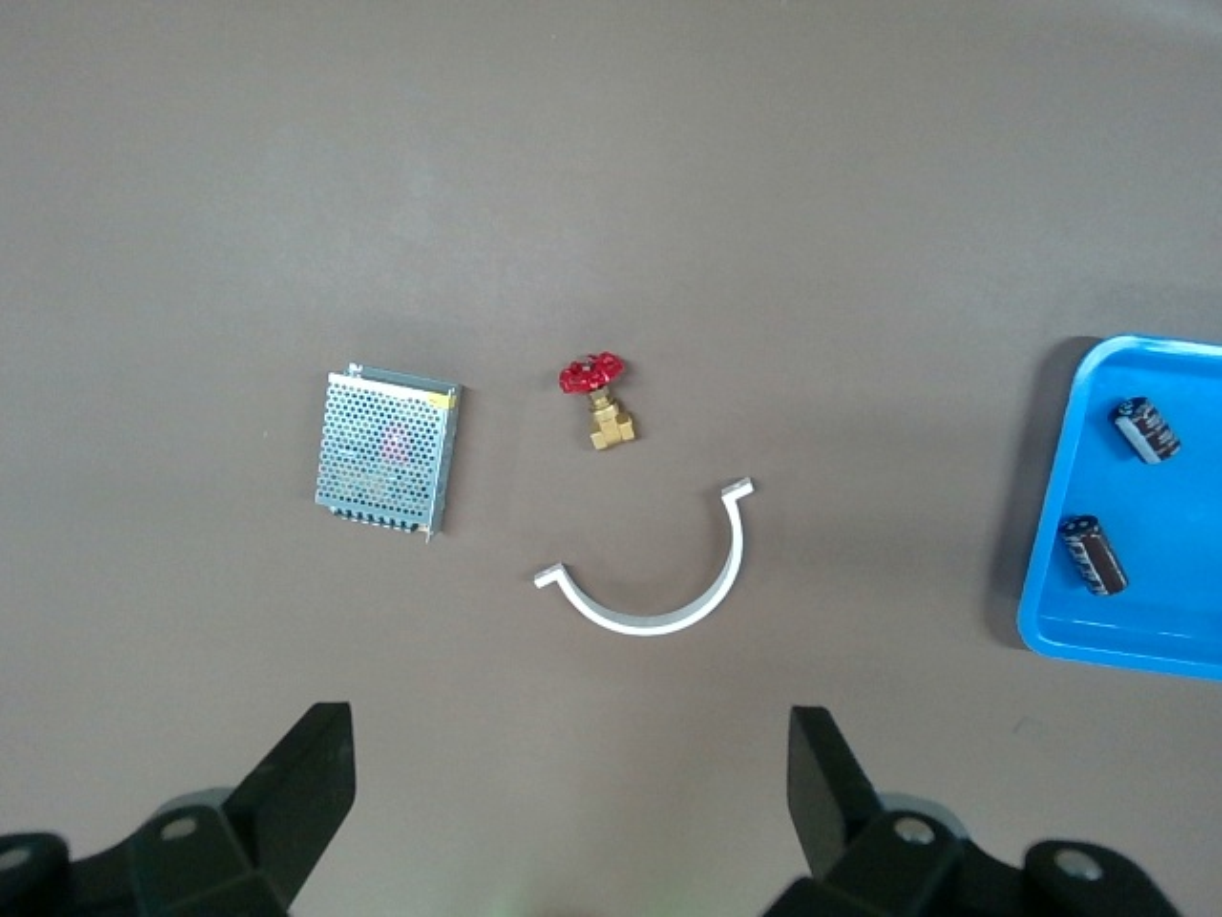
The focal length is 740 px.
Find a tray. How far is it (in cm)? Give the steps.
Position in the image: (1159, 511)
Opposite edges: (1119, 337), (1119, 665)
Size in the image = 665 − 337 = 328 px
Actual size ≈ 26.8 cm
Depth = focal length × actual size / size in the image = 740 × 26.8 / 328 = 60.5 cm
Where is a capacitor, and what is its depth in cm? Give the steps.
Position in the image: (1096, 562)
Opposite edges: (1073, 516), (1112, 592)
Size in the image = √((1112 − 1073)² + (592 − 516)²) = 85 px
Actual size ≈ 6.7 cm
Depth = focal length × actual size / size in the image = 740 × 6.7 / 85 = 58.3 cm
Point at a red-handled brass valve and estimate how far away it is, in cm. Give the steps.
Position in the image: (587, 377)
Opposite edges: (586, 357), (613, 443)
Size in the image = √((613 − 586)² + (443 − 357)²) = 90 px
Actual size ≈ 7.2 cm
Depth = focal length × actual size / size in the image = 740 × 7.2 / 90 = 59.2 cm
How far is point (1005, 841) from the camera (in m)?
0.668
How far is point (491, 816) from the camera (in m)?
0.694
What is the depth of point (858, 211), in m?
0.578
